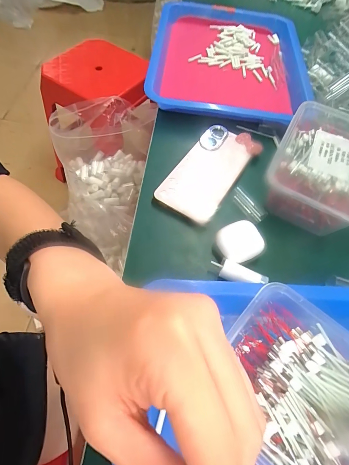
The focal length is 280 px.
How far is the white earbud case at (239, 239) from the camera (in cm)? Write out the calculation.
Edges: (217, 252), (258, 231)
Real size across the line of sight ≈ 5.1 cm
Size in pixels = √((258 − 217)² + (252 − 231)²) = 46 px
Depth = focal length × real size / size in pixels = 280 × 5.1 / 46 = 31.0 cm
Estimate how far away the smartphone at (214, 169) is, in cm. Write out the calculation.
Edges: (244, 132), (182, 215)
Real size across the line of sight ≈ 13.7 cm
Size in pixels = √((244 − 182)² + (215 − 132)²) = 104 px
Depth = focal length × real size / size in pixels = 280 × 13.7 / 104 = 36.9 cm
